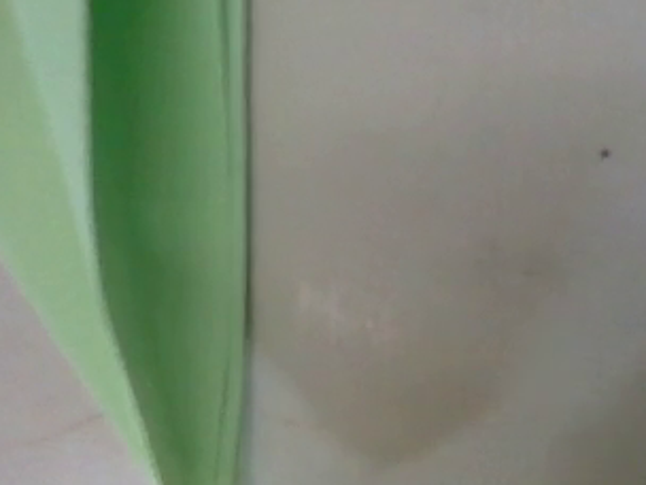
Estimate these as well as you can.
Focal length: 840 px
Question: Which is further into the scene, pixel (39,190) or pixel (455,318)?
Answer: pixel (39,190)

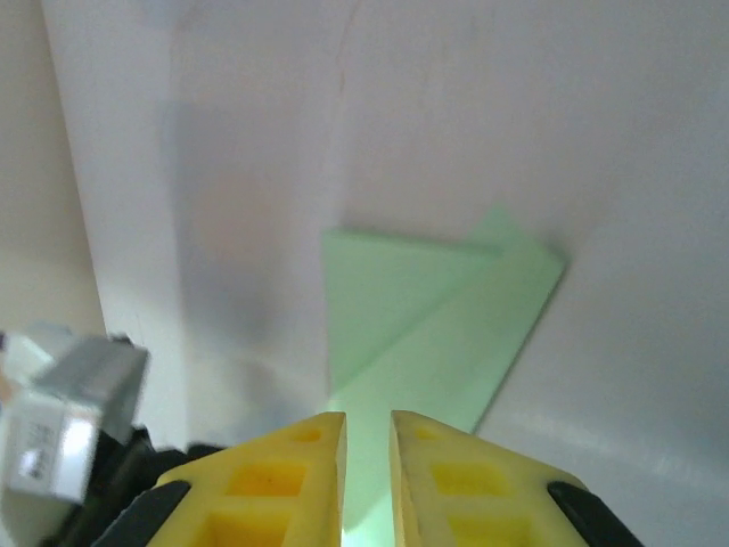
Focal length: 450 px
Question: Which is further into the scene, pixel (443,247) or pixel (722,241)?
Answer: pixel (443,247)

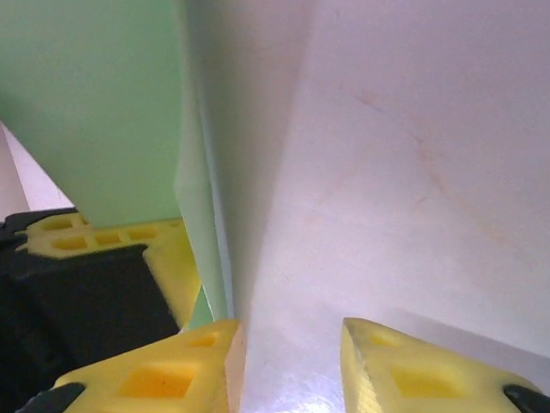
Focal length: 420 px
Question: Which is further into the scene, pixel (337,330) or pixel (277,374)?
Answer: pixel (277,374)

